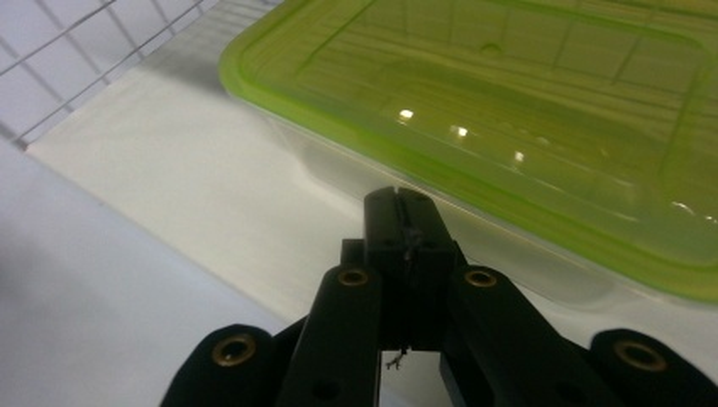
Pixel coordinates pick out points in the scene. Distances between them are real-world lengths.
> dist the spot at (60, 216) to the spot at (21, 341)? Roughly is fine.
0.06 m
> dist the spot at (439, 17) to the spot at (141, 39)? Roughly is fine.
0.17 m
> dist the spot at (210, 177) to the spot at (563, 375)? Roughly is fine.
0.15 m
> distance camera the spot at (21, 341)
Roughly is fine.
Estimated at 0.14 m.
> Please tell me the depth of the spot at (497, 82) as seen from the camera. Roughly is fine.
The depth is 0.17 m.
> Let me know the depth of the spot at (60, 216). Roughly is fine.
Looks like 0.18 m.
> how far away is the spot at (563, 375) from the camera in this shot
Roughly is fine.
Around 0.05 m.
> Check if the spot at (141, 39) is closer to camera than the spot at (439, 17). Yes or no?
no
